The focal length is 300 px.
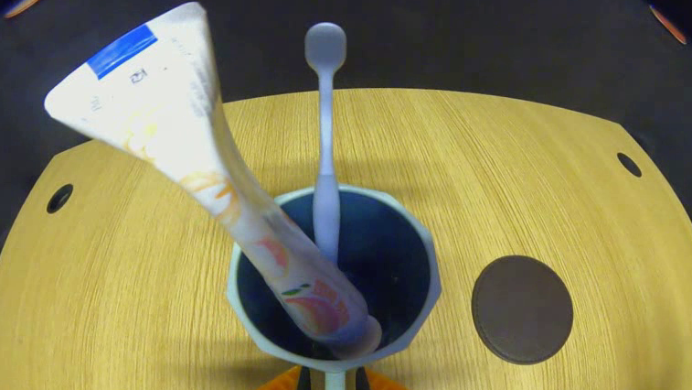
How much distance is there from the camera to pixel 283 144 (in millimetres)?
353

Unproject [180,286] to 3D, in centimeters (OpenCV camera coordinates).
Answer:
(-15.1, 8.8, 22.3)

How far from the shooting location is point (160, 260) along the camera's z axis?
9.51 inches

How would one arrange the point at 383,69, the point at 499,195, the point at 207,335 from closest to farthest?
the point at 207,335, the point at 499,195, the point at 383,69

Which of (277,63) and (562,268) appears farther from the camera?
(277,63)

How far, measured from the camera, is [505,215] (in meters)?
0.275

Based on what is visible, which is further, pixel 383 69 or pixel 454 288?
pixel 383 69

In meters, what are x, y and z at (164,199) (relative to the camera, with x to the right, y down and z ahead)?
(-0.214, -0.003, 0.300)

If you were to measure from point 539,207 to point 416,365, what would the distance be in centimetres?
24.3

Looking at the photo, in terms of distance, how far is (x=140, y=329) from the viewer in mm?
189

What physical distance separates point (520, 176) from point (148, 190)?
465 mm

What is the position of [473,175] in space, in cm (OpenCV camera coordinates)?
(14.7, -3.1, 31.6)

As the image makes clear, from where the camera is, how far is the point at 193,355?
0.178 metres

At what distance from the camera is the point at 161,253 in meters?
0.247

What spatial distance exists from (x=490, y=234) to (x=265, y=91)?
34.8cm

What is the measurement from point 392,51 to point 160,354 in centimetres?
45.4

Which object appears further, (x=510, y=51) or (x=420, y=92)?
(x=420, y=92)

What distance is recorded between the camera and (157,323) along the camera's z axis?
0.642 feet

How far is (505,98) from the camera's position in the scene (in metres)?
0.435

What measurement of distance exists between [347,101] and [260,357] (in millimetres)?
383

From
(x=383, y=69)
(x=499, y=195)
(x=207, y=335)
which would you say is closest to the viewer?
(x=207, y=335)

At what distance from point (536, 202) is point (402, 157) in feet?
0.554

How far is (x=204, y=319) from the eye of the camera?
0.202 m
